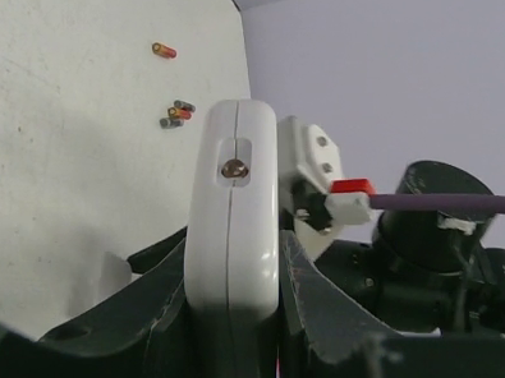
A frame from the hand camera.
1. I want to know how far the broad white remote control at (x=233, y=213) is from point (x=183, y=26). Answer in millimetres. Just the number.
586
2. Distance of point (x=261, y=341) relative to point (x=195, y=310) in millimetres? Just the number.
14
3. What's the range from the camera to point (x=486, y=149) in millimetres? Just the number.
830
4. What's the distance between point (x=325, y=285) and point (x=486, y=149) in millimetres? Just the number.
828
